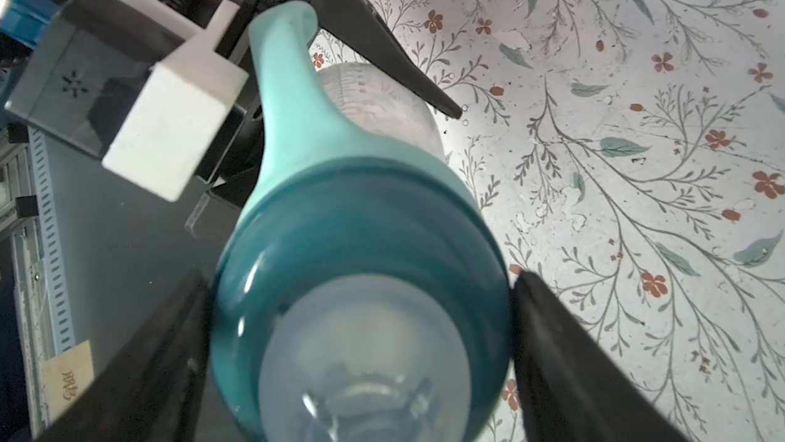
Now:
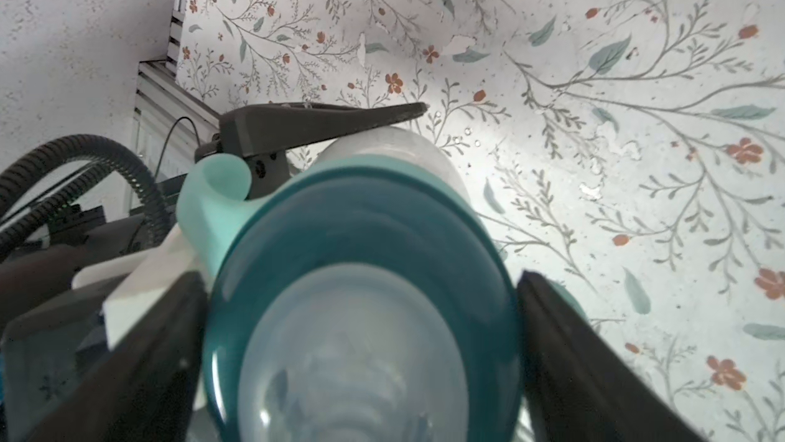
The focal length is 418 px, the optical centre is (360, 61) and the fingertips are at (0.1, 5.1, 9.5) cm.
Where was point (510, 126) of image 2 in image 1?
[501, 132]
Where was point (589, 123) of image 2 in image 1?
[564, 179]
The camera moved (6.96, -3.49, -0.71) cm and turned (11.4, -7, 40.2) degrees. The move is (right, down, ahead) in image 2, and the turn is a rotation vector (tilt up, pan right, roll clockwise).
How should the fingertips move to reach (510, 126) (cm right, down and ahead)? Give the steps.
Match in image 1: (501, 132)
Lens distortion: small
Without the rotation = (501, 132) rotated by (-11.4, 7, -40.2) degrees = (605, 83)
Disparity in x = 605 - 510 = 95 px
Pixels from centre = 605 - 360 = 245 px
Depth = (focal length × move right - pixels from centre × move ahead) / disparity = (418 × 6.96 - 245 × (-0.71)) / 95 = (2909.28 - (-173.95)) / 95 = 3083.23 / 95 = 32.5 cm
Right of the camera ≈ 11.6 cm
Down from the camera ≈ 4.7 cm
From the fingertips = (right, down, depth) - fingertips = (11.6, 4.7, 32.5) - (0.1, 5.1, 9.5) = (11.5, -0.4, 23.0) cm
Would closing now pinch that exact spot? no
